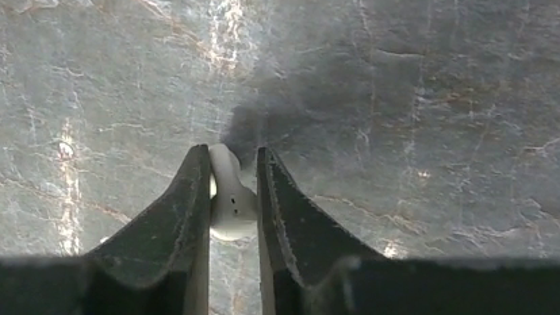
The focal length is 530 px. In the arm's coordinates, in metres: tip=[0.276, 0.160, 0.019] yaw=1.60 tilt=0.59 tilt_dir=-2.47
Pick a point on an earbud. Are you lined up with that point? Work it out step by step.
Earbud: pixel (233, 200)
Where the gripper would land: (250, 143)
Offset right in the image ≈ 0.001 m
Offset up in the image ≈ -0.010 m
Image right, in the arm's axes = (cos(yaw), sin(yaw)) = (cos(1.60), sin(1.60)) = (-0.029, 1.000)
Image up, in the arm's axes = (-sin(yaw), cos(yaw)) = (-1.000, -0.029)
Move = offset right × image right + offset up × image up = 0.001 × (-0.029, 1.000) + (-0.010) × (-1.000, -0.029) = (0.010, 0.001) m
Target = tip + move = (0.276, 0.160) + (0.010, 0.001) = (0.286, 0.161) m
Length of the move = √(0.010² + 0.001²) = 0.010 m
Lined up (within 0.02 m)? 0.010 < 0.02, so yes
